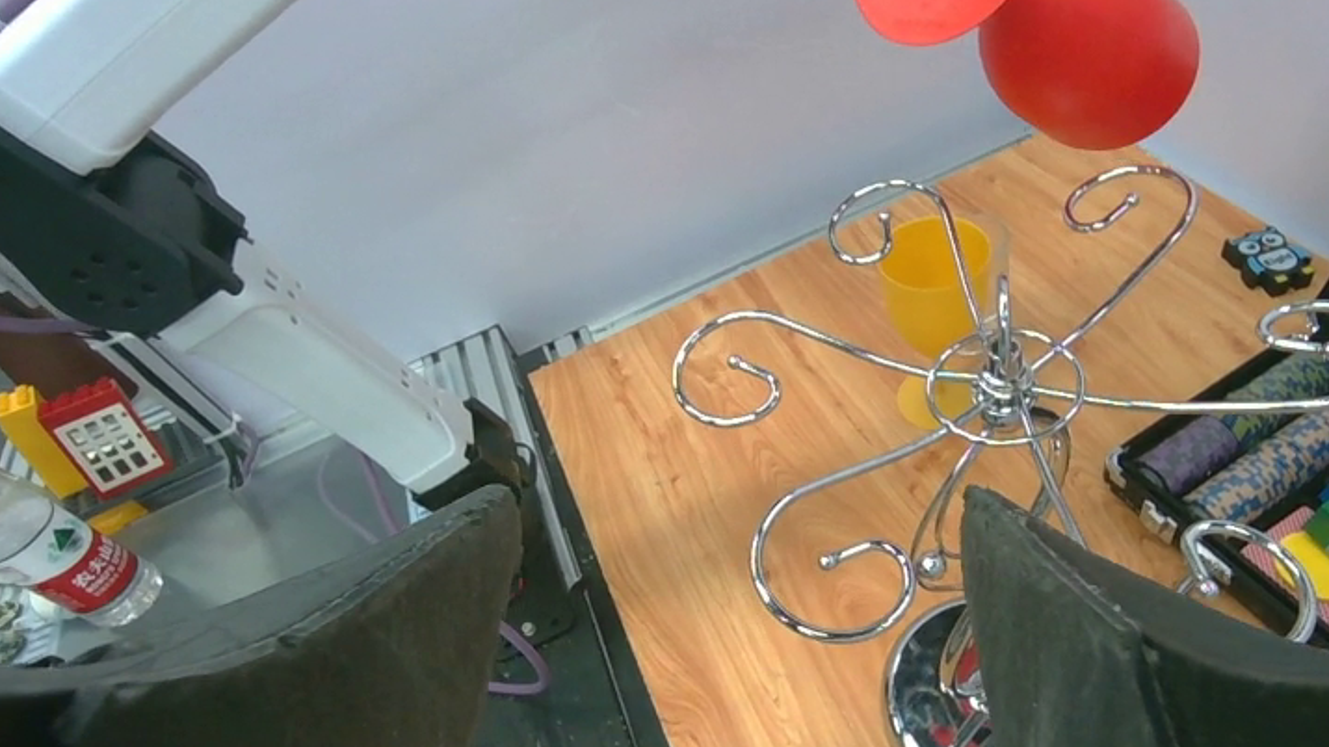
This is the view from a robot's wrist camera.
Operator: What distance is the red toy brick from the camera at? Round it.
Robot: Looks like 74 cm.
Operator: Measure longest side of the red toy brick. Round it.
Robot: Roughly 10 cm at its longest.
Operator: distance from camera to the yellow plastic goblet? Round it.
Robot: I'd say 58 cm.
